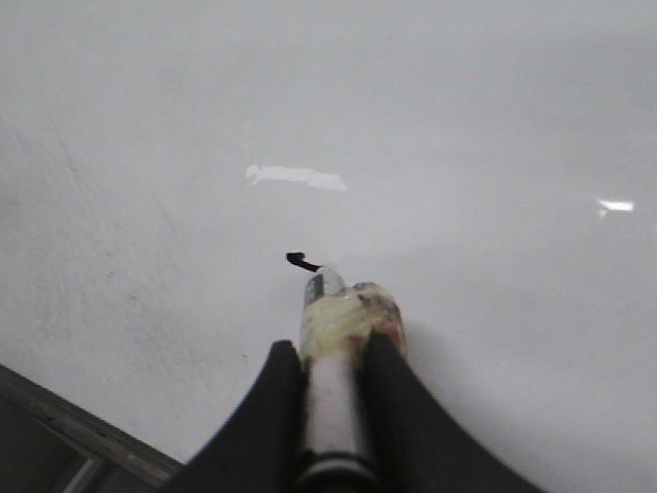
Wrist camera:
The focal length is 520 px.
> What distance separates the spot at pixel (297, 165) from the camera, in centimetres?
The camera is 20.3 cm from the spot at pixel (297, 165).
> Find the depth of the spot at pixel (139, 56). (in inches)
I'd estimate 9.6 in.
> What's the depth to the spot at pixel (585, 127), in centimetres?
Looks like 14.8 cm.
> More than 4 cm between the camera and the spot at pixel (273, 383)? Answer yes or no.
Yes.
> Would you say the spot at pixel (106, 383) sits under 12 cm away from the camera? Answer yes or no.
No.
